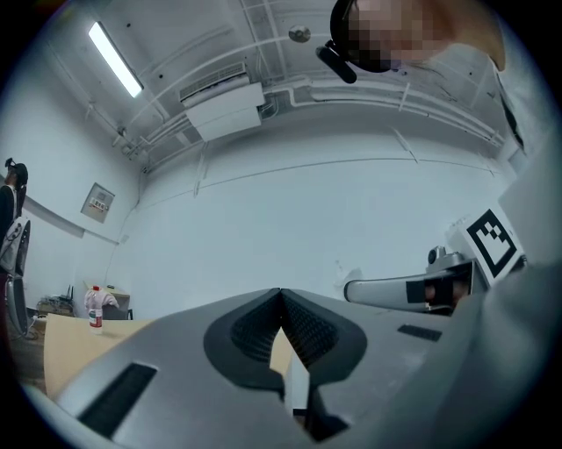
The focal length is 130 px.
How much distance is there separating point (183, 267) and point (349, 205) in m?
1.624

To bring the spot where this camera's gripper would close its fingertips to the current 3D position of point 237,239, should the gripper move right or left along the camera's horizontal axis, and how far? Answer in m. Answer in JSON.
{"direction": "left", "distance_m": 0.375}

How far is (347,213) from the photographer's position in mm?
998

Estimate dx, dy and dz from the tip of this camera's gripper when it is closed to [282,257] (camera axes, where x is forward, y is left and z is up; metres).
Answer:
(0.858, -0.006, -0.200)

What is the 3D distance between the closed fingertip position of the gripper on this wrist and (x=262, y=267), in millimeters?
912

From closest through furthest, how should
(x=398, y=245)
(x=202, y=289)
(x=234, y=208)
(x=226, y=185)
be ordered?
(x=398, y=245) → (x=202, y=289) → (x=234, y=208) → (x=226, y=185)

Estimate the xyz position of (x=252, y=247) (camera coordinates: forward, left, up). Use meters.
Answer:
(1.044, 0.225, -0.196)

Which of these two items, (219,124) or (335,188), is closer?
(335,188)

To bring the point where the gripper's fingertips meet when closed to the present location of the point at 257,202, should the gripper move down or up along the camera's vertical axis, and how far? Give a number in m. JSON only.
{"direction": "up", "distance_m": 0.253}

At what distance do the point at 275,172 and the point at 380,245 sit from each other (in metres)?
1.162

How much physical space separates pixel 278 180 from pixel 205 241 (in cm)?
93.1

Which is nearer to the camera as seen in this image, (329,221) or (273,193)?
(329,221)

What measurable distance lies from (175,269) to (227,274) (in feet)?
2.187

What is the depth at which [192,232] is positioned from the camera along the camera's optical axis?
1236mm

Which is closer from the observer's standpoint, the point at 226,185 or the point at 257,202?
the point at 257,202

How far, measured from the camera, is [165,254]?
3.969 ft

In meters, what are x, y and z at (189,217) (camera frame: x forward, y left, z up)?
(1.332, 1.033, 0.064)

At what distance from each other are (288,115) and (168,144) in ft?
7.155

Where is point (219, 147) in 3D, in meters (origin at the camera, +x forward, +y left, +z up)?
(1.857, 0.987, 1.225)

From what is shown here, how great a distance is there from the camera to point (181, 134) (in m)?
1.661

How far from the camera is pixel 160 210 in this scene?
1546 mm

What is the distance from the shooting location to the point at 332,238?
94.8cm

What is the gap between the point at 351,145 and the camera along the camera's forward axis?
4.291ft

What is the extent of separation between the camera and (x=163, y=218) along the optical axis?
4.746 ft

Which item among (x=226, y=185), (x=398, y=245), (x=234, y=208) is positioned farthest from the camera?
(x=226, y=185)

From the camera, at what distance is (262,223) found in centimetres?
111.6

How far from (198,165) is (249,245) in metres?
1.610
